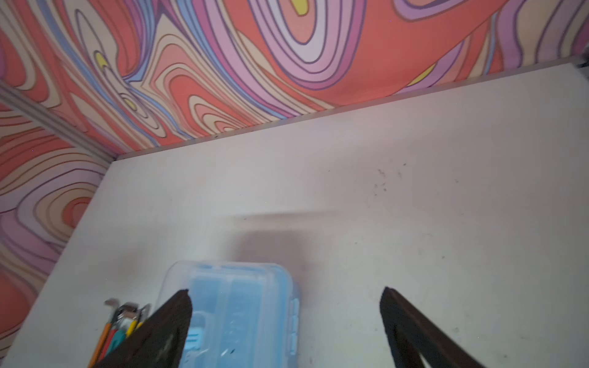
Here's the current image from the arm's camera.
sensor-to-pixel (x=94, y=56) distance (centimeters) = 45.3
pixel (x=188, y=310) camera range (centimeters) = 9.1
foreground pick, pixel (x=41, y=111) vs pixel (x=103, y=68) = pixel (x=103, y=68)
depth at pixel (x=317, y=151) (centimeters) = 42.1
